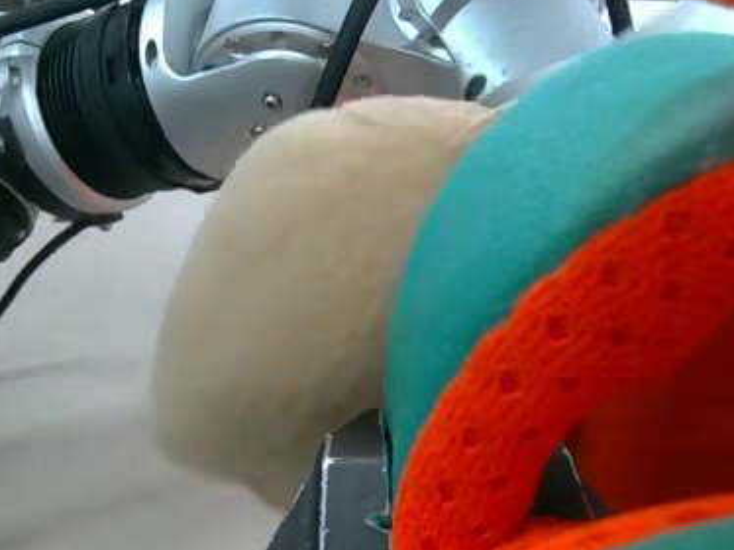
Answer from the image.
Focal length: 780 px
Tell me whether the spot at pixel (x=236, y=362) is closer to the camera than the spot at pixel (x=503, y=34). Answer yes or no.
Yes

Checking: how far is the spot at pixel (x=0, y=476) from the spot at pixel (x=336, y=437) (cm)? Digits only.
29.8

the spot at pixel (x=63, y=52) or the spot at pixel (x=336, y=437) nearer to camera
spot at pixel (x=336, y=437)

